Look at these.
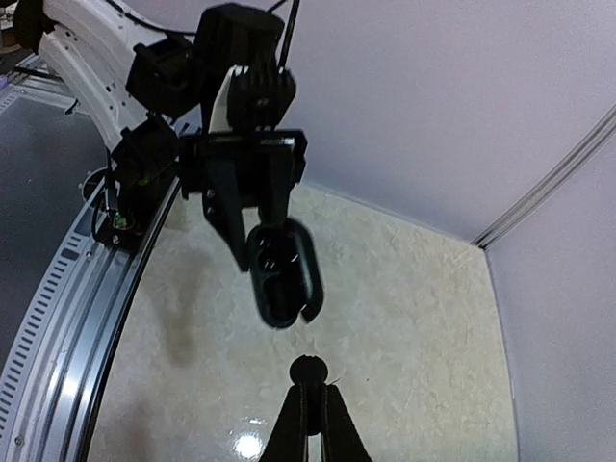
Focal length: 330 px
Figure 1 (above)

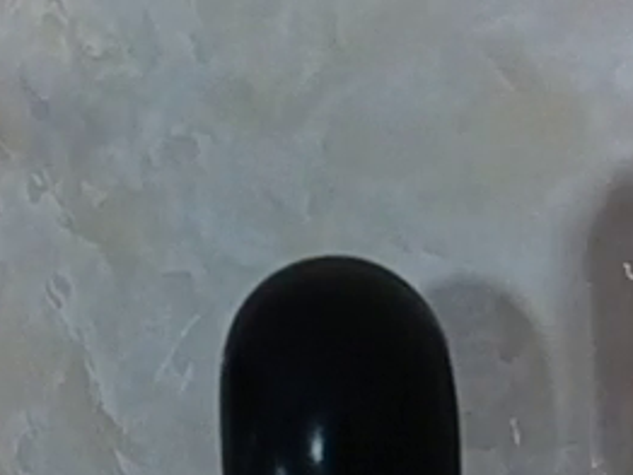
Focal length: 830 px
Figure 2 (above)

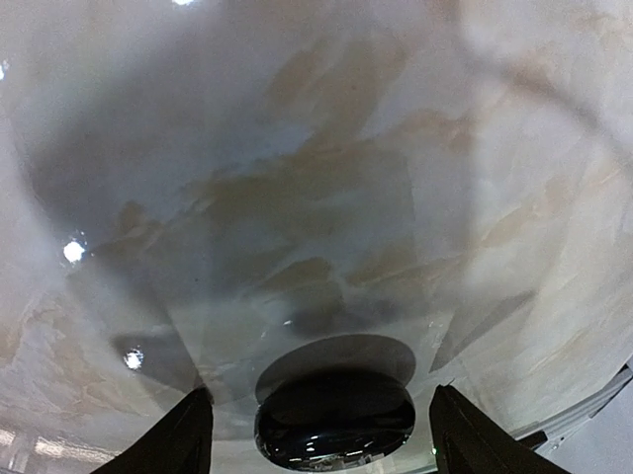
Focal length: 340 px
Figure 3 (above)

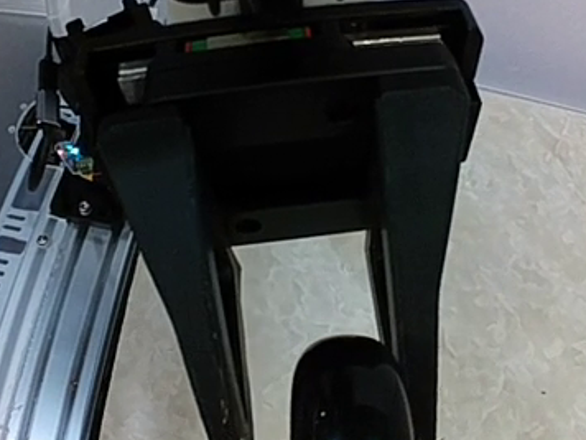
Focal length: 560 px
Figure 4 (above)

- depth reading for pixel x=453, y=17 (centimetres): 13
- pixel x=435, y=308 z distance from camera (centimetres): 11
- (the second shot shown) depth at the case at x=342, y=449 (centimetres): 7
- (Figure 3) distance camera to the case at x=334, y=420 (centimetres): 8
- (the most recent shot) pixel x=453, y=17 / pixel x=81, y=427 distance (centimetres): 38
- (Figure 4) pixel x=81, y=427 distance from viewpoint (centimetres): 38
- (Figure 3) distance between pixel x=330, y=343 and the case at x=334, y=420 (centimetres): 2
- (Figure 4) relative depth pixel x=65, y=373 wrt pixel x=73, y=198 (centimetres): -7
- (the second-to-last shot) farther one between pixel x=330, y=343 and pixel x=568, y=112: pixel x=330, y=343
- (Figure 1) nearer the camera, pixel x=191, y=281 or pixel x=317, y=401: pixel x=317, y=401
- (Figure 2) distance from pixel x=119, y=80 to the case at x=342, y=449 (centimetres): 15
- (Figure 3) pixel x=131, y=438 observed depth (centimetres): 11
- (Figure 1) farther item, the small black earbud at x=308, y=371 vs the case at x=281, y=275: case
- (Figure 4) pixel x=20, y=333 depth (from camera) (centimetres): 41
